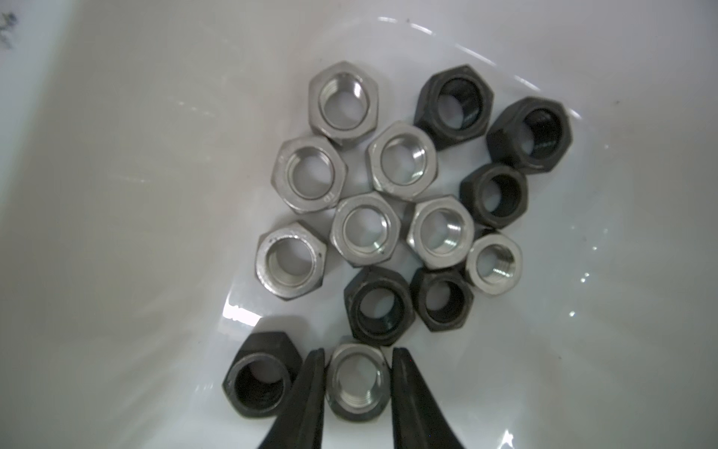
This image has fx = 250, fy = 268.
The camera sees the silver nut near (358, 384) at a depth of ten centimetres.
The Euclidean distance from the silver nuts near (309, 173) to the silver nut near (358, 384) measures eight centimetres.
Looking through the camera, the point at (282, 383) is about nine centimetres away.
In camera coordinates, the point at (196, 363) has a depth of ten centimetres.
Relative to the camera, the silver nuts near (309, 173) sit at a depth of ten centimetres.
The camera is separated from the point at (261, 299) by ten centimetres.
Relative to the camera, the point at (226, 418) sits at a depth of ten centimetres.
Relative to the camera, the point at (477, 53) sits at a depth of ten centimetres.
